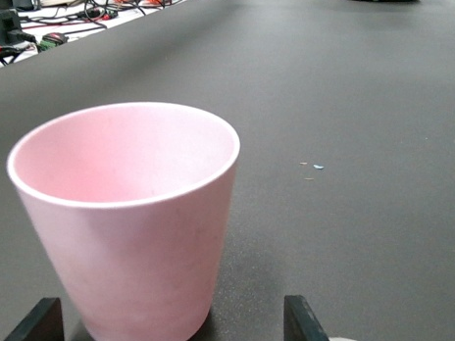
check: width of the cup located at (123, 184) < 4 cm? no
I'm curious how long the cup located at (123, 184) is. My estimate is 9.6 cm.
